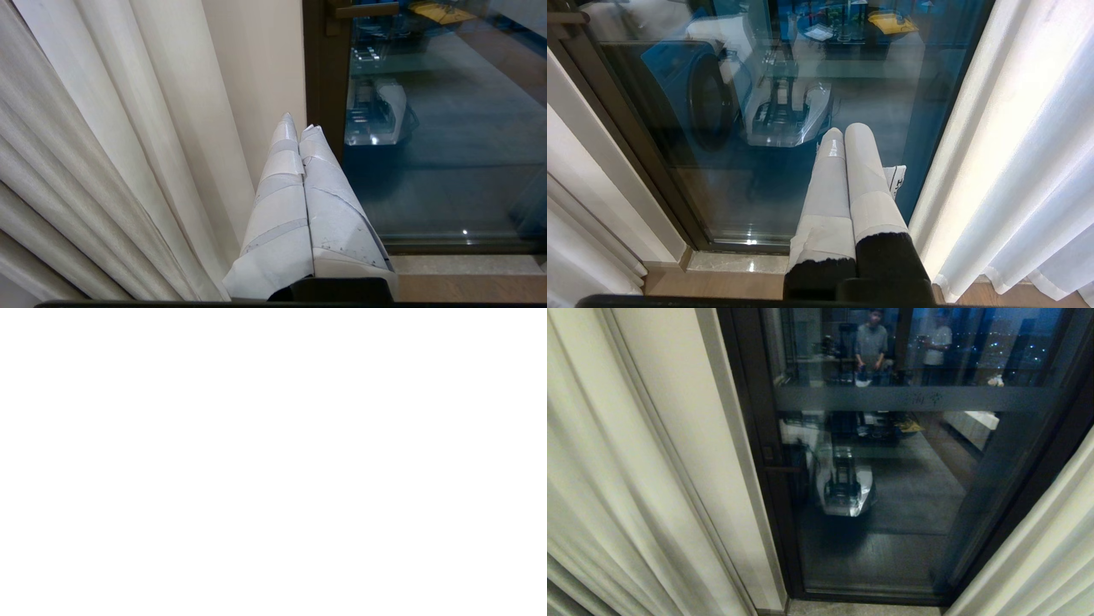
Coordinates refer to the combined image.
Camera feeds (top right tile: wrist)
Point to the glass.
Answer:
[760,171]

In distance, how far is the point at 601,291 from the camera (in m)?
1.002

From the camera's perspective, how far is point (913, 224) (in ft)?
2.841
